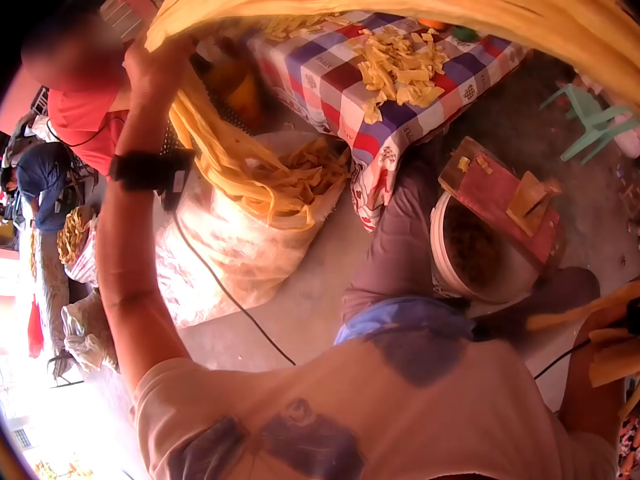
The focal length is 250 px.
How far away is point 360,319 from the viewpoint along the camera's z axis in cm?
44.5

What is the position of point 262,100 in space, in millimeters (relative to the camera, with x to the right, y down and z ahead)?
(-244, -565, 870)

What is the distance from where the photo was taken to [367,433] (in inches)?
5.17

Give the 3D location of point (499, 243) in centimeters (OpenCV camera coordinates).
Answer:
(57.0, 0.1, 64.0)

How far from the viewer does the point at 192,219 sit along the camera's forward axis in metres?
0.665

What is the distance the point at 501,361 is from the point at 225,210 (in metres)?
0.591

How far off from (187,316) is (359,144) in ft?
2.648

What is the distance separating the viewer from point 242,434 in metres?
0.121

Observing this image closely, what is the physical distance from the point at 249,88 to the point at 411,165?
71.0 centimetres

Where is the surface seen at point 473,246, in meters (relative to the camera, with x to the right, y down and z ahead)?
(0.475, 0.013, 0.660)

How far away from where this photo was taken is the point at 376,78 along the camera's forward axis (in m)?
0.427

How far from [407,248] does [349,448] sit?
0.444 m

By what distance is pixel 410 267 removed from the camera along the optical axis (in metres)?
0.500

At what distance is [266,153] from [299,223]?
196mm

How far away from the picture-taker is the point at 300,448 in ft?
0.387

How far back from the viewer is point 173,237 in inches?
28.92

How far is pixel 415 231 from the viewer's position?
1.693ft

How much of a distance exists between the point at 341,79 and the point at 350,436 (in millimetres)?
586
